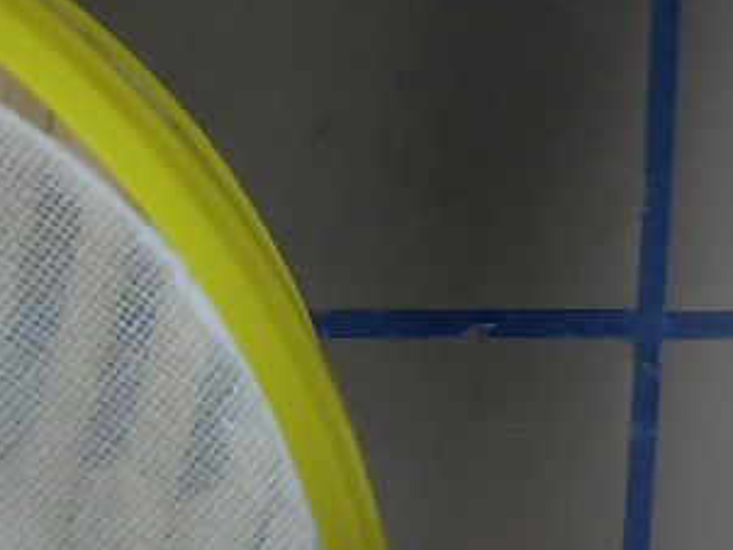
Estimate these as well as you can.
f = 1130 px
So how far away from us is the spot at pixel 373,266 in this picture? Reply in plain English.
Roughly 38.0 centimetres.

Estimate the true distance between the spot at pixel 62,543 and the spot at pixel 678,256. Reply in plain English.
They're about 27.9 centimetres apart.

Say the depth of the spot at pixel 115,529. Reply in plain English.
16.1 centimetres.

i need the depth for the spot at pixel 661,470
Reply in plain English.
Roughly 40.7 centimetres.

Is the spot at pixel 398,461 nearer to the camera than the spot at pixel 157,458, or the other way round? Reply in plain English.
The spot at pixel 157,458, it seems.

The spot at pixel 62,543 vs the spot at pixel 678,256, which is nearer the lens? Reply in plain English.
Looks like the spot at pixel 62,543.

